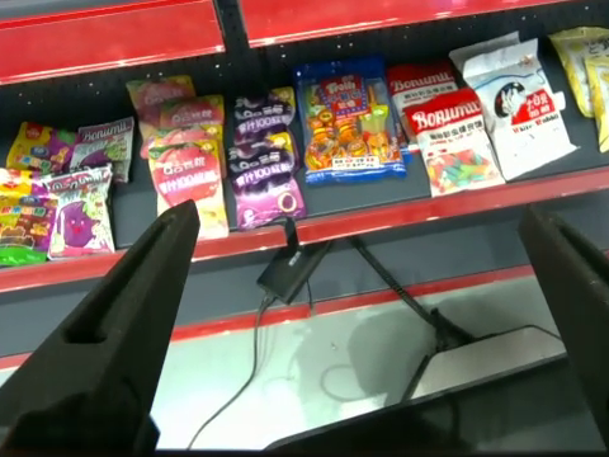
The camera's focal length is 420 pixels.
(1) Could you estimate how far the spot at (500, 395) is from the camera? (Unit: mm)
Solution: 243
(2) Compute the depth of the spot at (135, 81) in camera coordinates. (Unit: mm)
Solution: 762
(3) Determine whether the spot at (596, 372) is positioned at a distance of less than 200 mm from the camera.
Solution: Yes
(4) Roughly how far is the spot at (596, 372) from the spot at (515, 316) in the actual scene? (Unit: mm)
Solution: 1103
(5) Give me the depth of the spot at (189, 33). (Unit: mm)
Solution: 314
